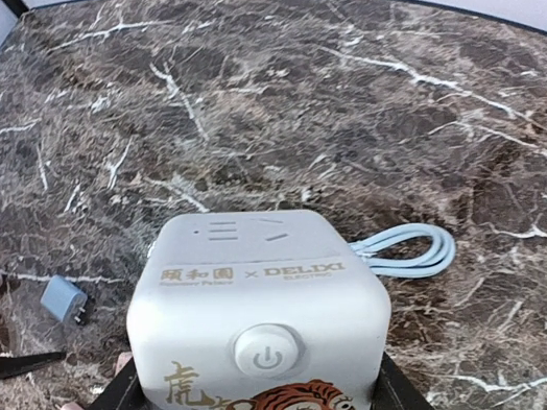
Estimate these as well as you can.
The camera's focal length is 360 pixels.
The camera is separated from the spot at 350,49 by 42.7cm.
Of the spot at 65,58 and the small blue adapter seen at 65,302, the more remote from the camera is the spot at 65,58.
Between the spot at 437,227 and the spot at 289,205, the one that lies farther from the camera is the spot at 289,205.
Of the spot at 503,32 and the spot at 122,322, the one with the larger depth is the spot at 503,32.
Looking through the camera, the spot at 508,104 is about 37.4cm away.
